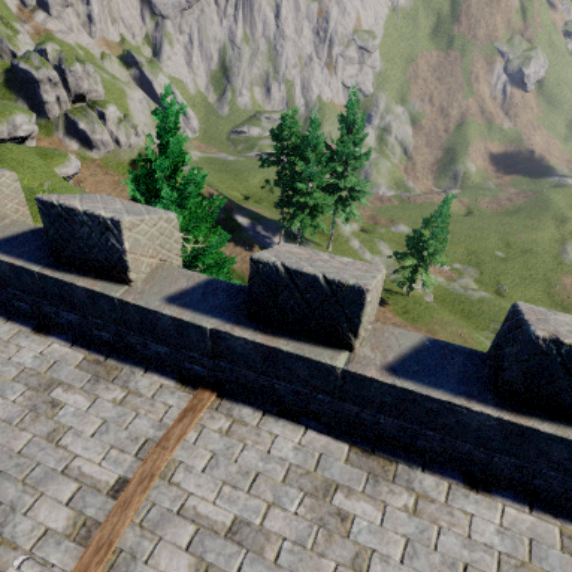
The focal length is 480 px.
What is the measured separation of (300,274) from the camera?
16.9 ft

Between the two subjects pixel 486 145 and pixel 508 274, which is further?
pixel 486 145

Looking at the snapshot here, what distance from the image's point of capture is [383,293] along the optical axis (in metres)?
45.5

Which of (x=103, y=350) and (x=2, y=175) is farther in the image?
(x=2, y=175)

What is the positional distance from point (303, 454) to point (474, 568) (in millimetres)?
2033

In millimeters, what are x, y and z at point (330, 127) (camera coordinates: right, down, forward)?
(6486, -24282, 79726)

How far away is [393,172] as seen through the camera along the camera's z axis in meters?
79.2

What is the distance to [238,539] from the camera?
15.2ft

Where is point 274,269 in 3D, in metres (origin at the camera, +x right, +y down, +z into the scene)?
(-0.16, -0.15, 5.25)

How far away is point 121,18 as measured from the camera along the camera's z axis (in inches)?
2851

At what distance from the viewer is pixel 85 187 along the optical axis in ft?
143

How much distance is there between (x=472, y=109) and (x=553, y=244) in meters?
30.6

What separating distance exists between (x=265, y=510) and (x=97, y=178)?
45787 millimetres

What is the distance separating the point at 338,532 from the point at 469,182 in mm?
82312

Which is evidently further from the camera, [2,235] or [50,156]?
[50,156]

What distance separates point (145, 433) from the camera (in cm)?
553

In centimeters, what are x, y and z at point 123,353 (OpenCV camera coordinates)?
(-236, 99, 661)

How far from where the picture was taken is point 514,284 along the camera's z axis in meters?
57.2

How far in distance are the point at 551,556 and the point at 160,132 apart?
13506 millimetres

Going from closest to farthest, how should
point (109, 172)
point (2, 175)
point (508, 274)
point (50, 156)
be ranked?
point (2, 175)
point (50, 156)
point (109, 172)
point (508, 274)

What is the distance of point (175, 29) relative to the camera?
75125 mm

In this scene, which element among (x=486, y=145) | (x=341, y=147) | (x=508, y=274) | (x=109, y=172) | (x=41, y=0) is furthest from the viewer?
(x=486, y=145)

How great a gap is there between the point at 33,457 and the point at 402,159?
3264 inches
